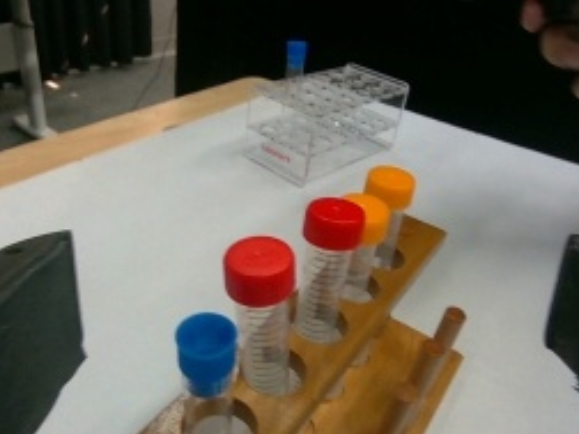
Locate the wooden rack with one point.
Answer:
[377,416]

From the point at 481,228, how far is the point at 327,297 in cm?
30.6

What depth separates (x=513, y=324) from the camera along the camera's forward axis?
0.34 m

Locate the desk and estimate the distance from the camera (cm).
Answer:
(122, 210), 39.1 cm

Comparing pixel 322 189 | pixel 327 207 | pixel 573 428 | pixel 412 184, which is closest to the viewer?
pixel 327 207

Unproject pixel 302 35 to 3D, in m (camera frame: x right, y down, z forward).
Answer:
(0.032, -0.483, 1.351)

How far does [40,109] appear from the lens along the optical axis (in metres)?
1.75

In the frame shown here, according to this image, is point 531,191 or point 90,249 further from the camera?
point 531,191

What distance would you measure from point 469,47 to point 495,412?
0.90 meters

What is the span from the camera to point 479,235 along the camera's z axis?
432 millimetres

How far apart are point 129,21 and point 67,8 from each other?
351mm

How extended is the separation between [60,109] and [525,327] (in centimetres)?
210.5

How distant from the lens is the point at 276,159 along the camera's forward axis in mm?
478

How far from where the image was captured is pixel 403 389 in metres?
0.18

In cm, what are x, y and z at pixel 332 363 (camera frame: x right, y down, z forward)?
(1.5, 5.2, 17.5)

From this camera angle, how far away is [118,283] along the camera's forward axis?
1.046 feet

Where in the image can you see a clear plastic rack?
(327, 120)

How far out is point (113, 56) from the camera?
8.316ft

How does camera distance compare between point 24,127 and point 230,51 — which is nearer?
point 230,51

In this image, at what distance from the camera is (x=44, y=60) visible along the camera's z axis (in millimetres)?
2214

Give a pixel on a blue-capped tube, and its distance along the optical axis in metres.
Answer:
(207, 384), 0.128 metres
